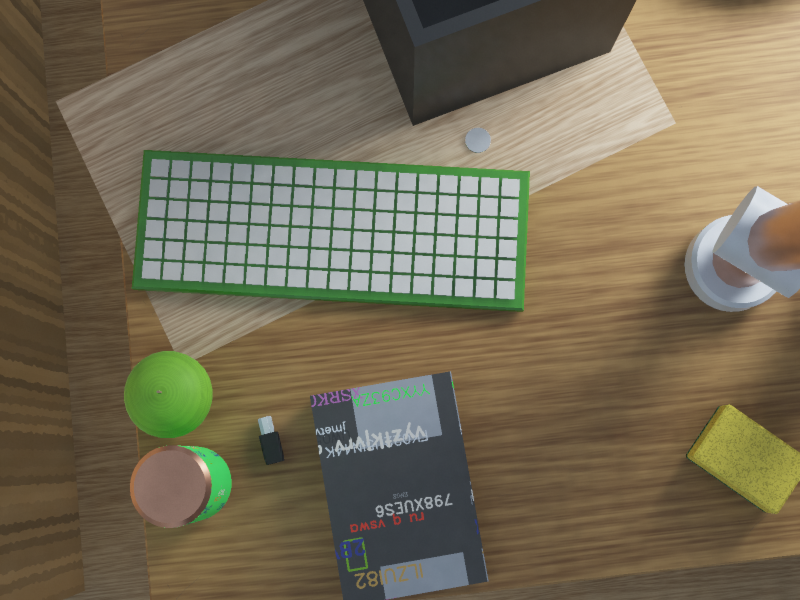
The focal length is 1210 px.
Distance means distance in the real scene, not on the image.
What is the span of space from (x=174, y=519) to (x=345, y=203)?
0.326 metres

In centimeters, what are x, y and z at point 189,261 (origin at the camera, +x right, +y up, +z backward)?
(-19.2, 3.5, -110.6)

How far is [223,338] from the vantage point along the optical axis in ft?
3.645

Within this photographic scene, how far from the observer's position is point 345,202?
1.110 m

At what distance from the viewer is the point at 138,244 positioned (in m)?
1.108

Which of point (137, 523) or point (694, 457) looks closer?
point (694, 457)

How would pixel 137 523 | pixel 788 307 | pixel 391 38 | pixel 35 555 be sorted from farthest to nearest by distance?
pixel 137 523 > pixel 35 555 > pixel 788 307 > pixel 391 38

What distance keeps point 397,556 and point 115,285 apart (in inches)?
34.66

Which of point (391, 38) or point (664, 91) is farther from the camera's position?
point (664, 91)

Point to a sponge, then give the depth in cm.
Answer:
[747, 459], 106.1 cm

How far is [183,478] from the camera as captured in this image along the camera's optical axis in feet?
3.195

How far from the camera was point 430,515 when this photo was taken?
3.465 ft

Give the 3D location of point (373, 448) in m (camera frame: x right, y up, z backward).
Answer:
(-0.023, -0.130, -1.064)

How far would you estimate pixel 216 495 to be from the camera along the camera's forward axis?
3.310ft

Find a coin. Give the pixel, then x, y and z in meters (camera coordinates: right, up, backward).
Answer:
(477,140), at (0.072, 0.149, -1.132)

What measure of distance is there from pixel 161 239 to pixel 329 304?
165mm

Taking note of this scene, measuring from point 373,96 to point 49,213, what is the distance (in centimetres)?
79.4

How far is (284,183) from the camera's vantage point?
3.650 ft

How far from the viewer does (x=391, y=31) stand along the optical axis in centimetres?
102.4
